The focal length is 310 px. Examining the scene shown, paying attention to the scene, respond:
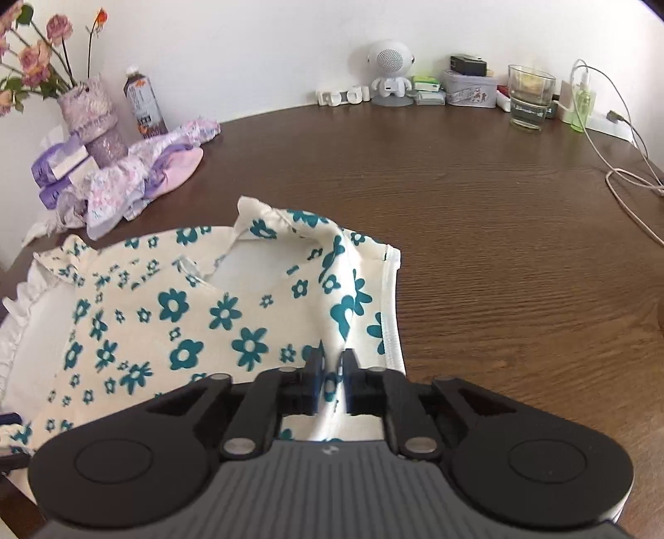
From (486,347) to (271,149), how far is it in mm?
405

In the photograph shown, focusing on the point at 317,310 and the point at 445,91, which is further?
the point at 445,91

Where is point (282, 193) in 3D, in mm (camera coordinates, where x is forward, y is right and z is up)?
(346, -56, 98)

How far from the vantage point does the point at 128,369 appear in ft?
0.68

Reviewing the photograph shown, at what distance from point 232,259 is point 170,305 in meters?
0.07

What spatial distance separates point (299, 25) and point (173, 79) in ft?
0.99

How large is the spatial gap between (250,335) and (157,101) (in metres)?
0.67

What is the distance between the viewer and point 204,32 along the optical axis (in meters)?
0.45

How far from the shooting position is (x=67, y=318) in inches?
10.17

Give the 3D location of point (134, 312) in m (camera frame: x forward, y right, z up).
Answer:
(0.244, -0.182, -0.031)

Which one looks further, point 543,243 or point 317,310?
point 543,243

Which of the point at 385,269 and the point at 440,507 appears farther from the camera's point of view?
the point at 385,269

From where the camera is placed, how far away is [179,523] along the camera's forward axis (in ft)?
0.11

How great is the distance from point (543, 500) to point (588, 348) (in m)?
0.21

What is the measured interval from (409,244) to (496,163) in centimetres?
20.5

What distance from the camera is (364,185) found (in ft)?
1.10

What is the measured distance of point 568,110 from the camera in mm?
407

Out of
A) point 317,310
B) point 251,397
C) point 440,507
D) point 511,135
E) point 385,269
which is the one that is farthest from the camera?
point 511,135

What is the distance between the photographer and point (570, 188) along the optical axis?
295 millimetres

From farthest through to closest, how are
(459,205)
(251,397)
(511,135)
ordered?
(511,135), (459,205), (251,397)

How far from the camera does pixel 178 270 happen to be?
259 millimetres

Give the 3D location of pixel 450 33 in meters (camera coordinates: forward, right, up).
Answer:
(0.447, 0.241, 0.498)

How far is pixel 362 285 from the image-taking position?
22.1 cm
